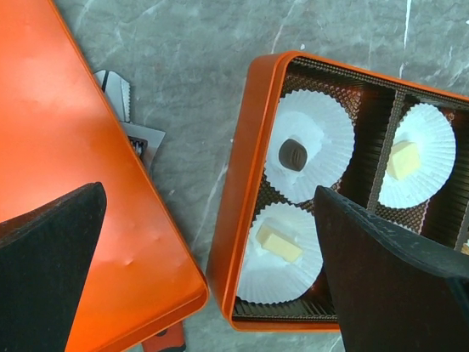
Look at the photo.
1. Do you disagree or agree: the gripper isn't to the left of the white pleated paper cup seen at <274, 280> in the wrist camera image.
disagree
2. Should the operator aim the camera further right or left to frame the orange box seen at <375, 96> in the middle?
right
